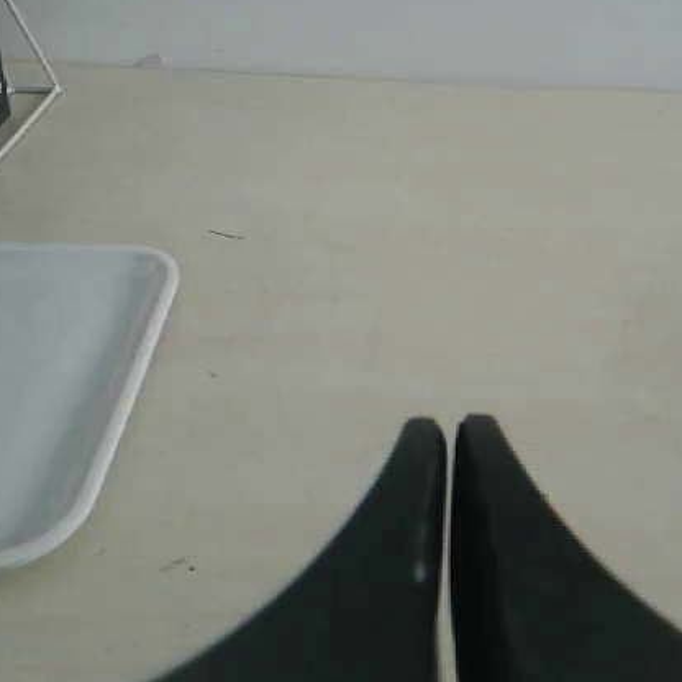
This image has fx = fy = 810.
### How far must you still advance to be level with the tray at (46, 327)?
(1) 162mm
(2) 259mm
(2) 259mm

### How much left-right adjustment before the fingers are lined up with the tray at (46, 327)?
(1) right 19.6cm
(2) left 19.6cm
(2) left 19.6cm

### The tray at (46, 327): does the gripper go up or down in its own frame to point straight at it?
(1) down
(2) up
(1) down

